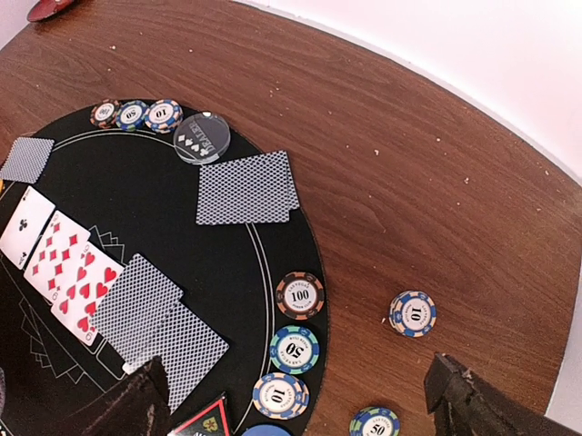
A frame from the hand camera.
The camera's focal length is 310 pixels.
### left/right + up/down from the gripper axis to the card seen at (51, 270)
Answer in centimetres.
left 25.1 centimeters; down 6.2 centimeters

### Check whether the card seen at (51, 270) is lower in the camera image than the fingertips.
no

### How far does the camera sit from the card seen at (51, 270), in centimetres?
24.3 centimeters

